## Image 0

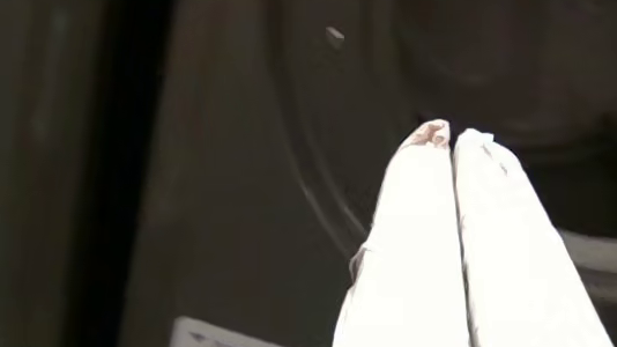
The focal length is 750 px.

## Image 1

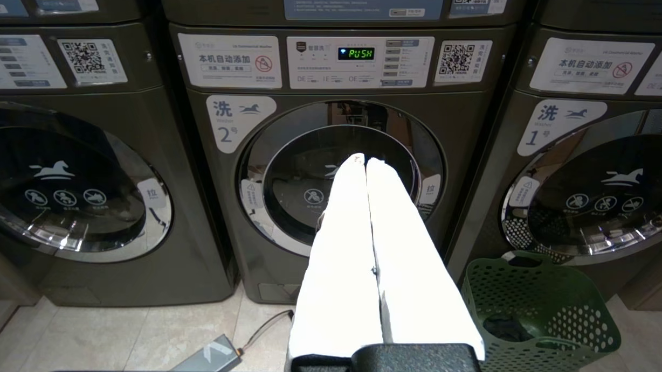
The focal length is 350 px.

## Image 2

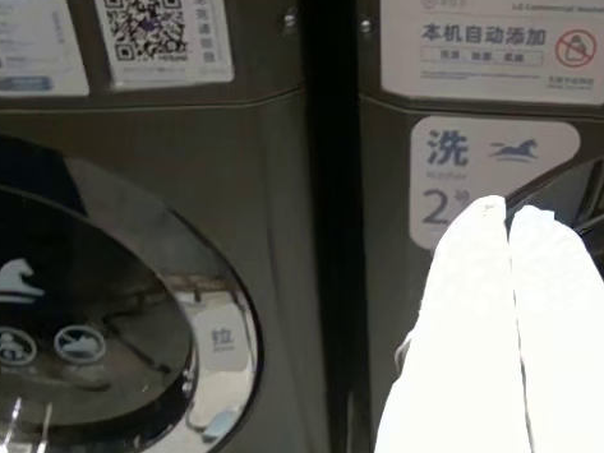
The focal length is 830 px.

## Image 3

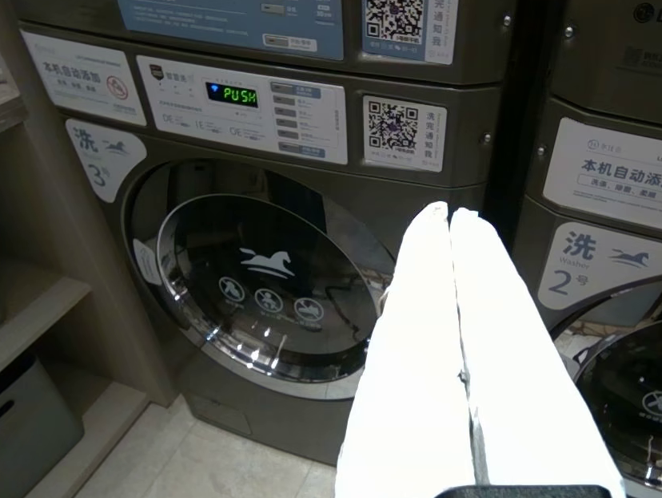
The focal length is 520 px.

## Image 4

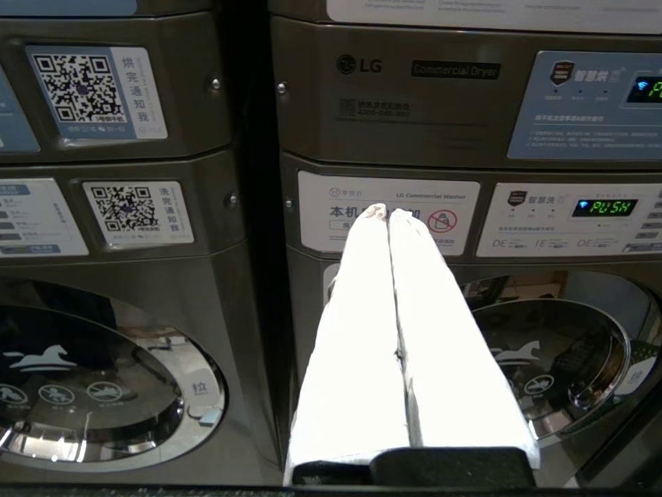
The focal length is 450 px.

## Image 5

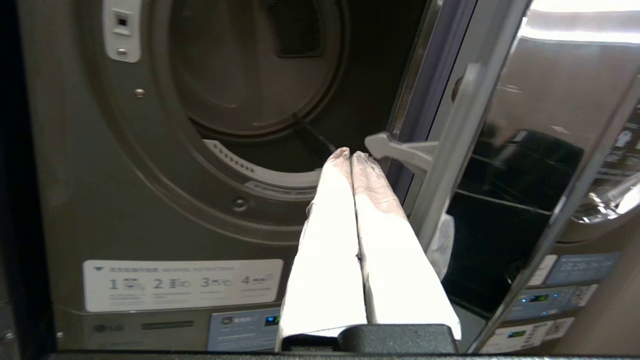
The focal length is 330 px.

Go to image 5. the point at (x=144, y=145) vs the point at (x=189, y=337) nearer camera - the point at (x=144, y=145)
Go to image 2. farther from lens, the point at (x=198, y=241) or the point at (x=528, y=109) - the point at (x=198, y=241)
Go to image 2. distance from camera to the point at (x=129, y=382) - 100.0 cm
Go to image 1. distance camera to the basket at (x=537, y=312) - 121.3 cm
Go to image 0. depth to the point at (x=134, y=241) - 55.4 cm
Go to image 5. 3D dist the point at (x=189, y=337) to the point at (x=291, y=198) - 27.4 cm
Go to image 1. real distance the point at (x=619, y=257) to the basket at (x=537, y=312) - 32.1 cm
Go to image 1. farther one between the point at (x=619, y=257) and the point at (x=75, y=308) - the point at (x=75, y=308)
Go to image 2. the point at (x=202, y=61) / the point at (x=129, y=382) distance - 43.4 cm
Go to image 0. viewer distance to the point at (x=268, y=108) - 49.5 cm
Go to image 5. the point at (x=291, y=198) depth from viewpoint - 50.3 cm
